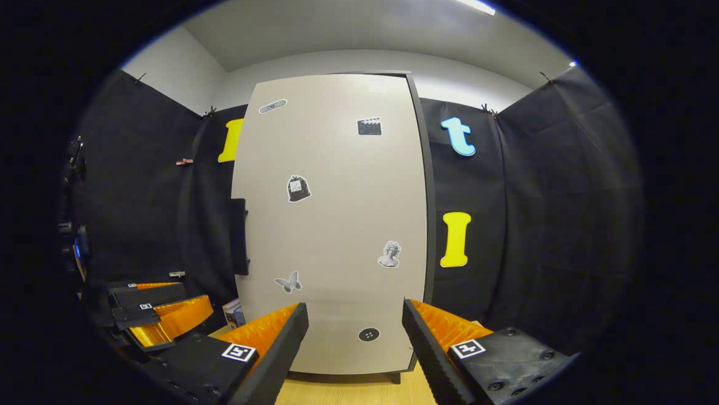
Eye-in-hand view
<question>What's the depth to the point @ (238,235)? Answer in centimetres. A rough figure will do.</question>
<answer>27 cm.</answer>
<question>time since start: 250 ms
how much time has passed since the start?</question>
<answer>250 ms have passed since the start.</answer>
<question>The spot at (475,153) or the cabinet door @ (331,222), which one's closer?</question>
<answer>The cabinet door @ (331,222).</answer>
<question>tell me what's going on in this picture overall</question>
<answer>a wide fisheye view shows a tall pale panel with small grey and black stickers on it, surrounded by black cloth. bright letter-shaped cutouts hang on the cloth, and black and orange gripper parts with square markers show near the bottom.</answer>
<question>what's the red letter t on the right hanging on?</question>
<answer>it's blue, not red, and it's on black cloth.</answer>
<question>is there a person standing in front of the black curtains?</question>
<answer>no, there's nobody standing there.</answer>
